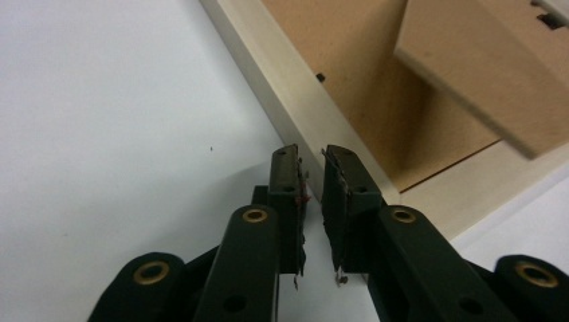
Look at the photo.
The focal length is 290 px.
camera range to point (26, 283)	9.6 cm
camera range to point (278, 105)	11.9 cm
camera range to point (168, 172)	12.2 cm
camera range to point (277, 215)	7.1 cm
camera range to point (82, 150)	12.0 cm
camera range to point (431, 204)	11.4 cm
